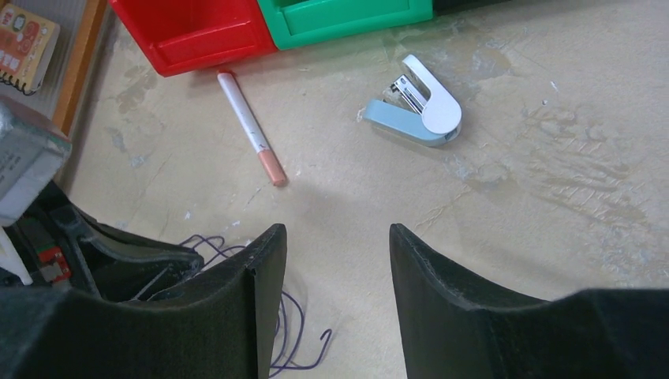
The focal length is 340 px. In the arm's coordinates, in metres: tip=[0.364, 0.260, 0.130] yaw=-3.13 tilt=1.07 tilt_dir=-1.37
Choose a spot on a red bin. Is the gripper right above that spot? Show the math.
Red bin: at (193, 35)
Where the gripper would land: (390, 236)
Error right in the image ~ -0.147 m
Error up in the image ~ 0.164 m
Image right, in the arm's axes = (cos(yaw), sin(yaw)) = (cos(-3.13), sin(-3.13)) = (-1.000, -0.012)
Image up, in the arm's axes = (-sin(yaw), cos(yaw)) = (0.012, -1.000)
Move = error right * image right + error up * image up = -0.147 * (-1.000, -0.012) + 0.164 * (0.012, -1.000) = (0.149, -0.162) m
Target = tip + move = (0.364, 0.260) + (0.149, -0.162) = (0.513, 0.098) m
Length of the move = sqrt(0.149**2 + (-0.162)**2) = 0.220 m
Lined up (within 0.02 m)? 0.220 >= 0.02, so no
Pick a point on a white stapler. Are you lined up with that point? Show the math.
White stapler: at (428, 125)
Where the gripper would land: (390, 236)
Error right in the image ~ 0.034 m
Error up in the image ~ 0.073 m
Image right, in the arm's axes = (cos(yaw), sin(yaw)) = (cos(-3.13), sin(-3.13)) = (-1.000, -0.012)
Image up, in the arm's axes = (-sin(yaw), cos(yaw)) = (0.012, -1.000)
Move = error right * image right + error up * image up = 0.034 * (-1.000, -0.012) + 0.073 * (0.012, -1.000) = (-0.033, -0.073) m
Target = tip + move = (0.364, 0.260) + (-0.033, -0.073) = (0.331, 0.187) m
Length of the move = sqrt((-0.033)**2 + (-0.073)**2) = 0.080 m
Lined up (within 0.02 m)? 0.080 >= 0.02, so no
